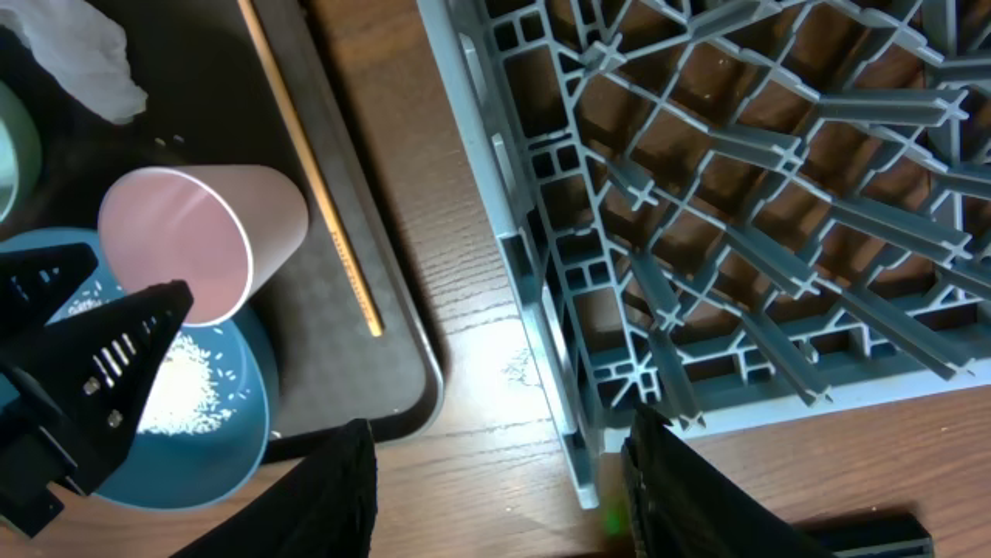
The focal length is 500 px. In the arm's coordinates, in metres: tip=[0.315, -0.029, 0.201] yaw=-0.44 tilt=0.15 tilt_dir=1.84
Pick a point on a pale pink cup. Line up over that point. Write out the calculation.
Pale pink cup: pixel (202, 225)
Spot straight below the gripper: (520, 276)
Offset right in the picture ≈ -0.155 m
Offset up in the picture ≈ 0.011 m
Picture right, in the arm's axes = (cos(yaw), sin(yaw)) = (cos(-0.44), sin(-0.44)) = (0.905, -0.426)
Picture up, in the arm's axes = (-sin(yaw), cos(yaw)) = (0.426, 0.905)
Move = offset right × picture right + offset up × picture up = -0.155 × (0.905, -0.426) + 0.011 × (0.426, 0.905) = (-0.136, 0.076) m
New position = tip + move = (0.315, -0.029) + (-0.136, 0.076) = (0.179, 0.047) m
Distance to move = √((-0.136)² + 0.076²) = 0.156 m
Lined up before moving (within 0.02 m)? 0.156 ≥ 0.02, so no
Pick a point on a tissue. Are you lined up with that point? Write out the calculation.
Tissue: pixel (73, 39)
Spot straight below the gripper: (520, 276)
Offset right in the picture ≈ -0.256 m
Offset up in the picture ≈ 0.102 m
Picture right, in the arm's axes = (cos(yaw), sin(yaw)) = (cos(-0.44), sin(-0.44)) = (0.905, -0.426)
Picture up, in the arm's axes = (-sin(yaw), cos(yaw)) = (0.426, 0.905)
Move = offset right × picture right + offset up × picture up = -0.256 × (0.905, -0.426) + 0.102 × (0.426, 0.905) = (-0.188, 0.201) m
New position = tip + move = (0.315, -0.029) + (-0.188, 0.201) = (0.127, 0.172) m
Distance to move = √((-0.188)² + 0.201²) = 0.275 m
Lined up (within 0.02 m)? 0.275 ≥ 0.02, so no
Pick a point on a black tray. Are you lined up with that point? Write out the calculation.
Black tray: pixel (211, 117)
Spot straight below the gripper: (520, 276)
Offset right in the picture ≈ -0.188 m
Offset up in the picture ≈ 0.061 m
Picture right, in the arm's axes = (cos(yaw), sin(yaw)) = (cos(-0.44), sin(-0.44)) = (0.905, -0.426)
Picture up, in the arm's axes = (-sin(yaw), cos(yaw)) = (0.426, 0.905)
Move = offset right × picture right + offset up × picture up = -0.188 × (0.905, -0.426) + 0.061 × (0.426, 0.905) = (-0.144, 0.135) m
New position = tip + move = (0.315, -0.029) + (-0.144, 0.135) = (0.171, 0.106) m
Distance to move = √((-0.144)² + 0.135²) = 0.197 m
Lined up (within 0.02 m)? 0.197 ≥ 0.02, so no
